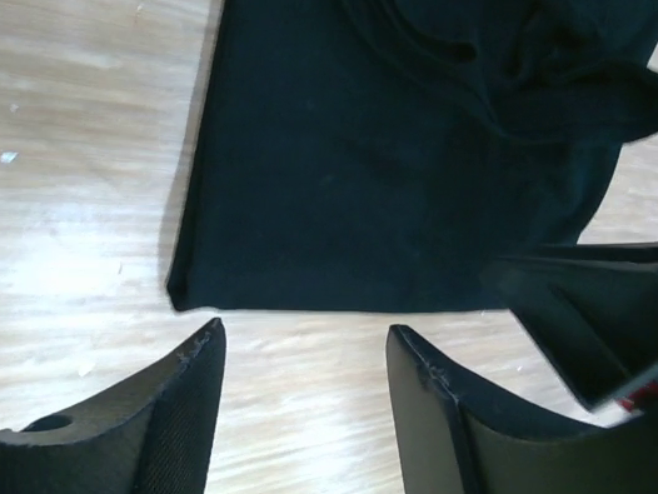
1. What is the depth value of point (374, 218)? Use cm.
27.4 centimetres
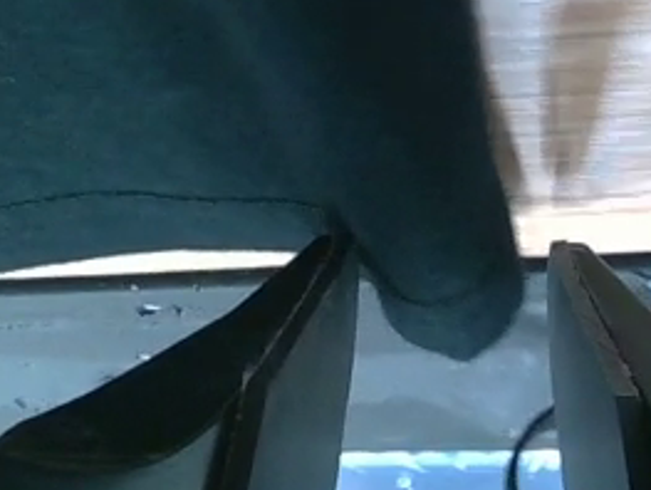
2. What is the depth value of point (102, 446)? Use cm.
7.3 centimetres
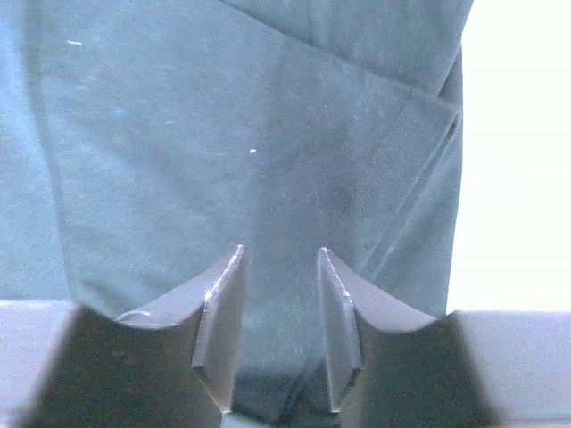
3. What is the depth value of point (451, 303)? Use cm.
17.6 centimetres
